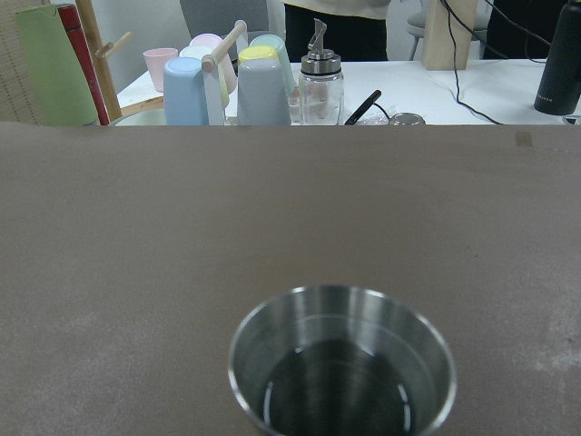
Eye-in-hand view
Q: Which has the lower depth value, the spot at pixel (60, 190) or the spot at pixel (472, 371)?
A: The spot at pixel (472, 371).
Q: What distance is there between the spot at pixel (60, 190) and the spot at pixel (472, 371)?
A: 38.4 cm.
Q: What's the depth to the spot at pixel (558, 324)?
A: 25.1 cm.
